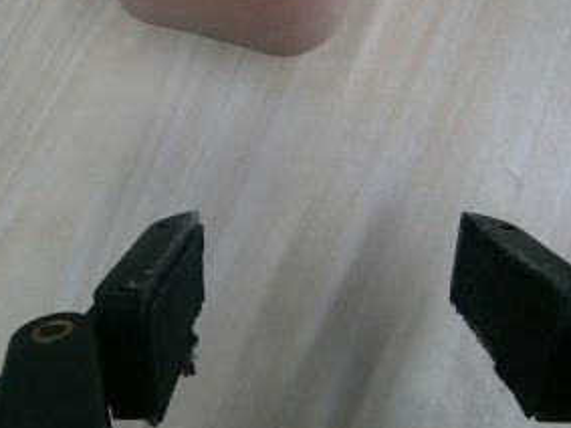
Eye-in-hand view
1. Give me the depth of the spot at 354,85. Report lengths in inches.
Roughly 5.9 in.
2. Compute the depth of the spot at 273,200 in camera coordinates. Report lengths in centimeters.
Roughly 14.6 cm.
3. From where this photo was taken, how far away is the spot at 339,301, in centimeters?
Roughly 13.9 cm.
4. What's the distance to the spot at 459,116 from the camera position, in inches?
Roughly 5.7 in.
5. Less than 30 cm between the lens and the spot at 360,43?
Yes.
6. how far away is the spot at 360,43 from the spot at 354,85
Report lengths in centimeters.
Roughly 1.6 cm.
